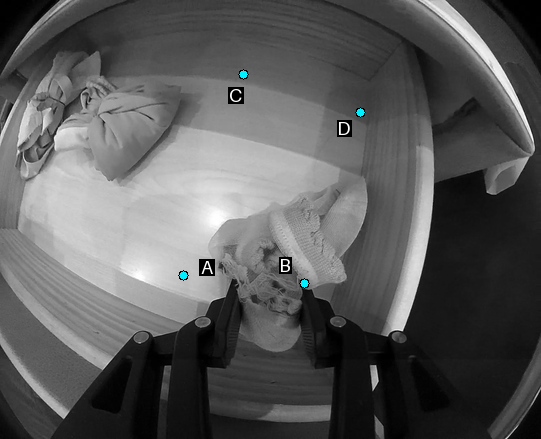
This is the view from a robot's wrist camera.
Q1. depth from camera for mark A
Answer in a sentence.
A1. Its depth is about 5.3 in.

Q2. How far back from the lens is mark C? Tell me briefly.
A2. Depth: 5.5 in.

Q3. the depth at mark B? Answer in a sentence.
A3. It's about 3.7 in away.

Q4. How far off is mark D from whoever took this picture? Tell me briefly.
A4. Roughly 5.8 in from the viewpoint.

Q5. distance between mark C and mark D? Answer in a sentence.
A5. My estimate is 4.2 in.

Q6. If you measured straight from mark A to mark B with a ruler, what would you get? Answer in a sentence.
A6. It comes to 3.4 in.

